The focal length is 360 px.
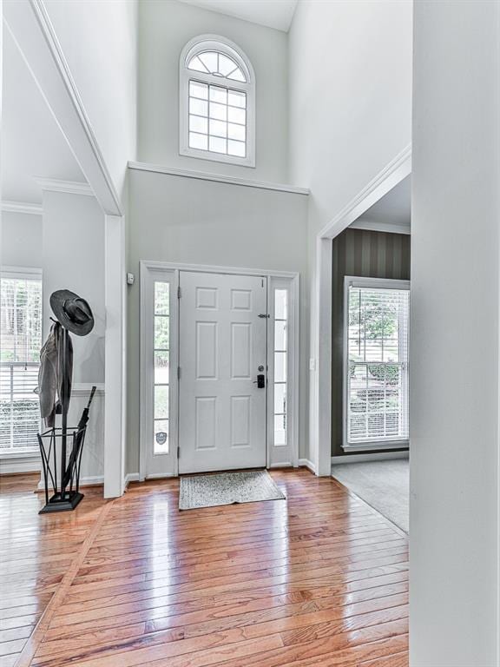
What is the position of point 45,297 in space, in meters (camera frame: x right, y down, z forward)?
(-1.86, -0.33, 3.25)

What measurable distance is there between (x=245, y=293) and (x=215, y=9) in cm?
342

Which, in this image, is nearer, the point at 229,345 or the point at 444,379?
the point at 444,379

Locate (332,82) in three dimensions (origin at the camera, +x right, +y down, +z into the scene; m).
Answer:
(0.76, -2.30, 3.28)

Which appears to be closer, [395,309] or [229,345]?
[229,345]

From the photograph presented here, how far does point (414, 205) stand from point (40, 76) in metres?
1.71

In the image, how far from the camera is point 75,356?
3.32 m

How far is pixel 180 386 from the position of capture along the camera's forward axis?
3490mm

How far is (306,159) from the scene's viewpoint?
387 cm

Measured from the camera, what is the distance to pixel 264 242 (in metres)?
3.72

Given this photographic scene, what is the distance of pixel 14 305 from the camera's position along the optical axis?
3.81 metres

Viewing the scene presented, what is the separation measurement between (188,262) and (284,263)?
1.00 metres

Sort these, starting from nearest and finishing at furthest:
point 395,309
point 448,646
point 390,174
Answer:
point 448,646 < point 390,174 < point 395,309

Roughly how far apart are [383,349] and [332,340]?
685 millimetres

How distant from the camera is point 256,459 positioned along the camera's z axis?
3.65m

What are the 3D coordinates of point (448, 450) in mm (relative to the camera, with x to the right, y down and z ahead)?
(318, 187, 571)

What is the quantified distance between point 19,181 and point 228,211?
1996 mm

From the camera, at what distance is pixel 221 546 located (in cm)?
229

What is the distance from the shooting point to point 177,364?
3.48 m

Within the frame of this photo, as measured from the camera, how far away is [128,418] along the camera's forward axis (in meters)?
3.34

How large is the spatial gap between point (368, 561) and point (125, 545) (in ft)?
5.00

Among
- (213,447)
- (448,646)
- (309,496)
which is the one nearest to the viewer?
(448,646)

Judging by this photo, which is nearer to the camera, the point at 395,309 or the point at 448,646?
the point at 448,646
